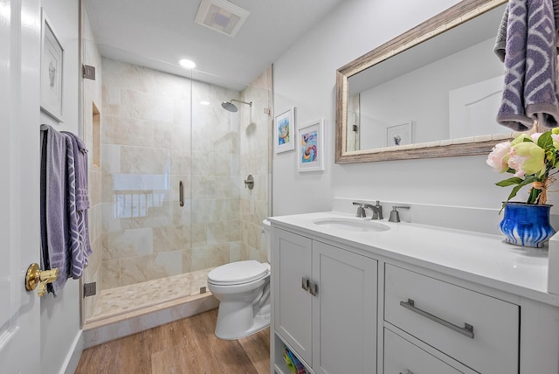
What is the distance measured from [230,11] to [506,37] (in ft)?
5.32

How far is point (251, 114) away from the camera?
8.44ft

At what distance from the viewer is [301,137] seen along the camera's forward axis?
1897 mm

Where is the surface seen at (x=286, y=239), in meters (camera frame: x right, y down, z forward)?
(0.03, 0.28, 1.19)

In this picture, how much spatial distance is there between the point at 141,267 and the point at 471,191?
2.79 meters

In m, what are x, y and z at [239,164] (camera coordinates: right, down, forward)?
(-0.48, -0.27, 2.68)

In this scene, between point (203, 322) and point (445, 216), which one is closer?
point (445, 216)

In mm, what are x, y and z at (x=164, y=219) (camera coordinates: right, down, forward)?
(-1258, 359, 2451)

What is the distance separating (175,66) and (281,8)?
1.33m

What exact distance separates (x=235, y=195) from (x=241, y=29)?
1633mm

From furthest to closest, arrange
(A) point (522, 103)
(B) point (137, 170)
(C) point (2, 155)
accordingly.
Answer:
1. (B) point (137, 170)
2. (A) point (522, 103)
3. (C) point (2, 155)

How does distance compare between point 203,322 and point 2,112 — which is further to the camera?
point 203,322

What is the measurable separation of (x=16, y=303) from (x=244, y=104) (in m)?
2.46

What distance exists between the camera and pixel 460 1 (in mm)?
980

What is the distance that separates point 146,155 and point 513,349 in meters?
2.73

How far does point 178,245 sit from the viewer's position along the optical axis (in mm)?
2506

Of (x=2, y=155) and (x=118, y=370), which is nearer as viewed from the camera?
(x=2, y=155)

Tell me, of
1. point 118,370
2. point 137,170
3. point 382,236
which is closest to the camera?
point 382,236

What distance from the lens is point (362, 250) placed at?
2.62ft

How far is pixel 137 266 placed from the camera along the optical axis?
2338mm

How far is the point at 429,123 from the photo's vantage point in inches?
43.4

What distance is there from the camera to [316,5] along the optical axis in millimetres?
1575

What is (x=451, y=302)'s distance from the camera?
574 millimetres
